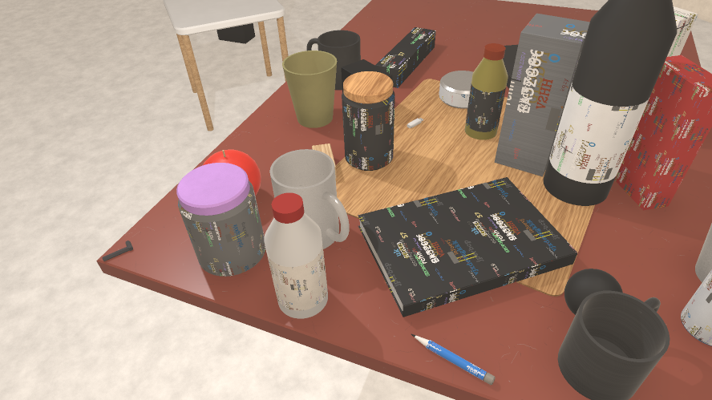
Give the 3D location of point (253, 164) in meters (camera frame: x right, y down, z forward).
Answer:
(-0.140, -0.048, 0.652)

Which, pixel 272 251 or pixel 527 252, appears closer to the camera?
pixel 272 251

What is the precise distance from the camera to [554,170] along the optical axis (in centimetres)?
65.4

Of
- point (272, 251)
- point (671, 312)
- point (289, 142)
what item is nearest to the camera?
point (272, 251)

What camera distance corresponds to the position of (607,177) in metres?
0.623

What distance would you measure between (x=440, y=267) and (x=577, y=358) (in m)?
0.169

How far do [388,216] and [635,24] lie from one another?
1.131 feet

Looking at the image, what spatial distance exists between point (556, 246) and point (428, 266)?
0.158 m

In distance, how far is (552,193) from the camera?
670mm

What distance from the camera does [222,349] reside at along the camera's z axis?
1.293 metres

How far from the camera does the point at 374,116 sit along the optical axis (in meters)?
0.656

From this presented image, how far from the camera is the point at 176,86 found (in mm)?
2428

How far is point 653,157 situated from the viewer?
2.012 feet

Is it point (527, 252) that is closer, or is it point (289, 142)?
point (527, 252)

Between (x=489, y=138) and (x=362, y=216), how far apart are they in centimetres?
28.8

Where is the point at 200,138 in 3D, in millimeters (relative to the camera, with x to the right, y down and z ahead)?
(-675, -267, 2066)

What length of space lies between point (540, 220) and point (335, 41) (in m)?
0.544

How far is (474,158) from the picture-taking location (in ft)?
2.433

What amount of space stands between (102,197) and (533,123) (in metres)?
1.646

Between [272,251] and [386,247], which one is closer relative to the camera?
[272,251]

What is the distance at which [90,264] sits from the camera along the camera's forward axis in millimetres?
1540

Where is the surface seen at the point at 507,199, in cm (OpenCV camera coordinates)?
(20.2, -0.1, 63.8)

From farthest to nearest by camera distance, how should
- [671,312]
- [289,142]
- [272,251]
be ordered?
[289,142] → [671,312] → [272,251]
